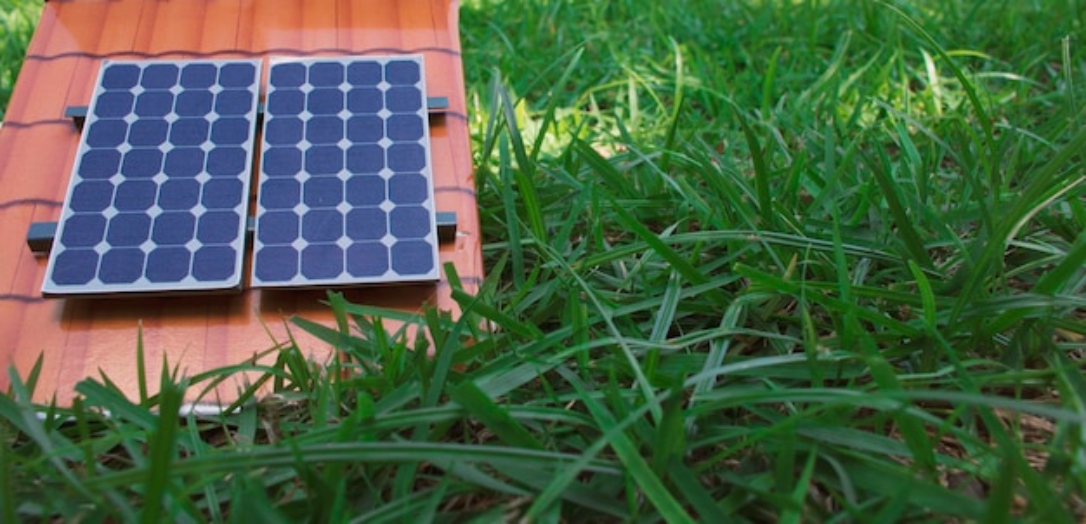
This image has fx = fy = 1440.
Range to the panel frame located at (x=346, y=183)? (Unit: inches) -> 23.3 inches.
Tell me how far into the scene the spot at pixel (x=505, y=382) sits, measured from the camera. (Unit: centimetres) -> 51.6 centimetres.
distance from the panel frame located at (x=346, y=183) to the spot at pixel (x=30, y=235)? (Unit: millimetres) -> 125 millimetres.
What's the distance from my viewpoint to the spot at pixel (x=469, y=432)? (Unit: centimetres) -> 51.7 centimetres.
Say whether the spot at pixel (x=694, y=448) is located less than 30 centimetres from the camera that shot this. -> No.
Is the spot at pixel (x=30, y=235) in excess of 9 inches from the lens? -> Yes.
